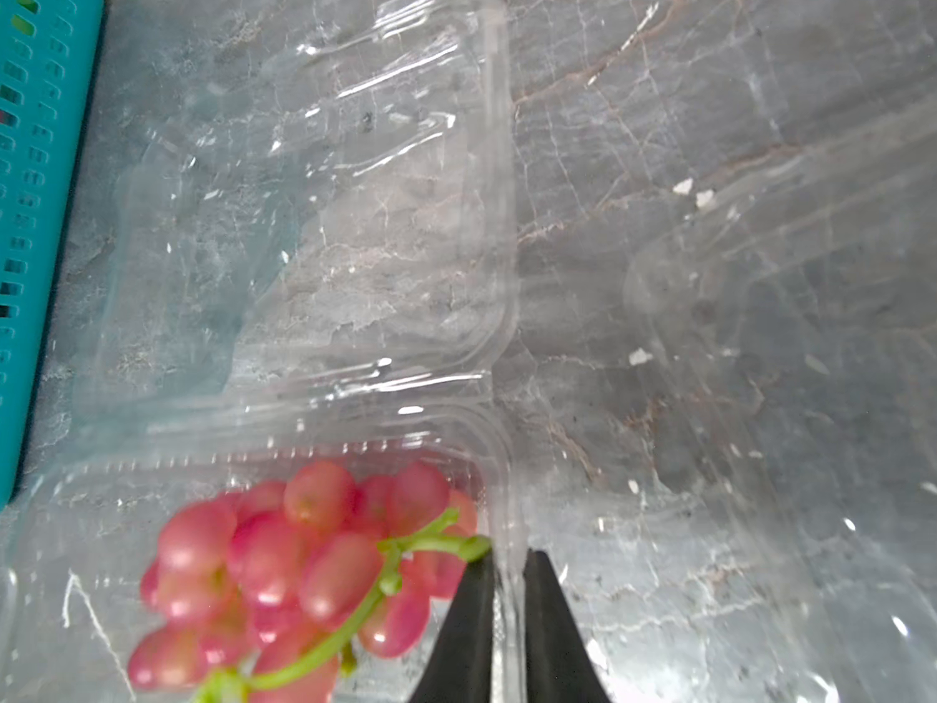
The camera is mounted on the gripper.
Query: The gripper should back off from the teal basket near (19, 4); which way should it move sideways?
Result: right
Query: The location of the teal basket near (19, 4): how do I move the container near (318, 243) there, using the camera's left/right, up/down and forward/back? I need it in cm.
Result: 14.9 cm to the left / 10.9 cm up / 1.9 cm forward
